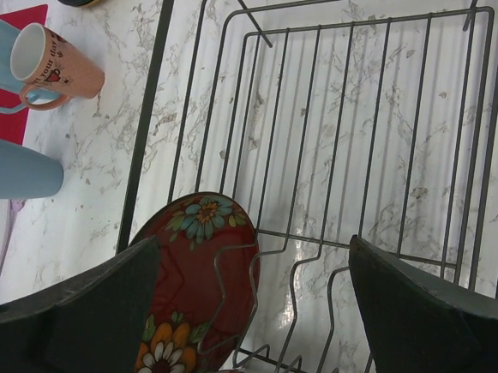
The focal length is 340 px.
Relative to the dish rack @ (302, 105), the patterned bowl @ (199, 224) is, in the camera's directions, 8.7 centimeters to the left, 11.0 centimeters down and 7.1 centimeters back.
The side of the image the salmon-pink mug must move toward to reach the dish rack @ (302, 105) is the right.
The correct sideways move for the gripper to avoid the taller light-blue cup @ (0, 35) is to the right.
